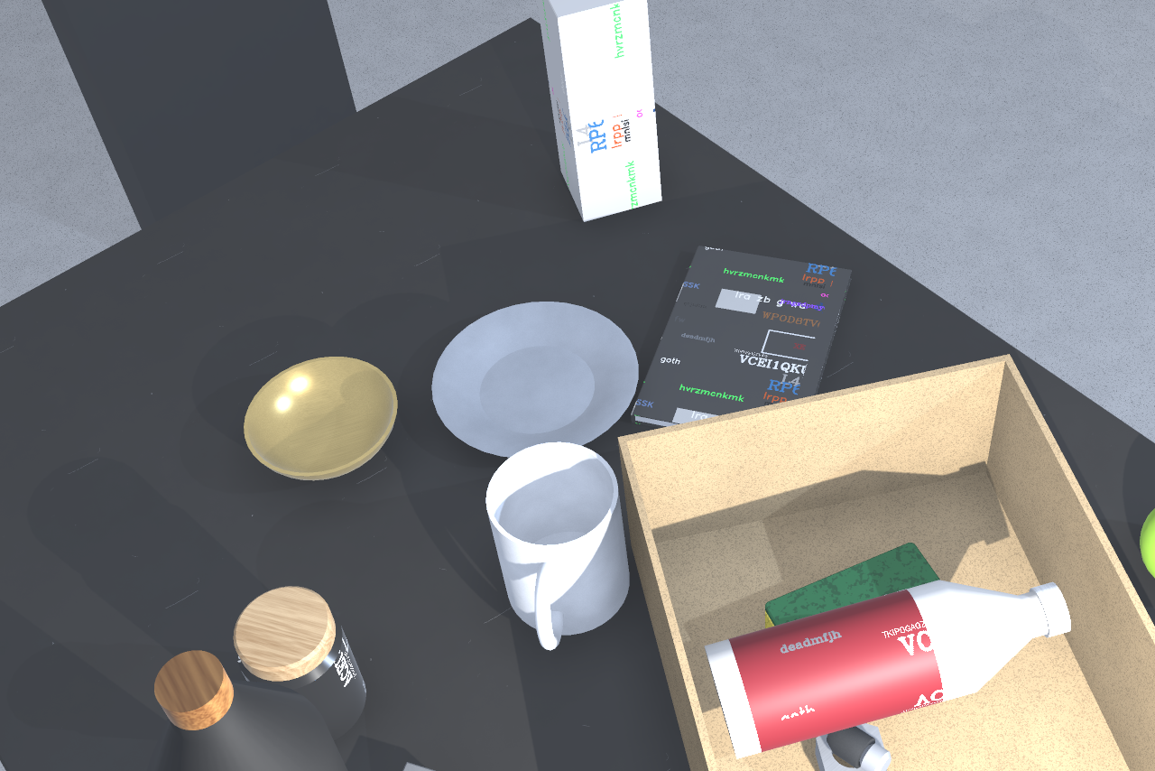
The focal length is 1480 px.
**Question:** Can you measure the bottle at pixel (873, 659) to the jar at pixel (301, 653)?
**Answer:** approx 34 cm

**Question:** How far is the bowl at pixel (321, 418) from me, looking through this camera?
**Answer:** That's 113 cm.

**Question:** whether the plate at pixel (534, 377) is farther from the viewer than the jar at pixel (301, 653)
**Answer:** yes

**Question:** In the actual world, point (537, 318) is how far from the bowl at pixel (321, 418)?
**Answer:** I'd say 19 cm.

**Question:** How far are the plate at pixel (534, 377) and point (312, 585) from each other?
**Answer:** 24 cm or so.

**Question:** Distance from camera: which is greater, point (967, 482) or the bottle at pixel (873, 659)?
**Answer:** It's point (967, 482).

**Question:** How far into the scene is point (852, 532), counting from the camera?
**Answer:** Close to 102 cm.

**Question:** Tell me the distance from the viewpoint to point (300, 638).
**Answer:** Depth: 89 cm.

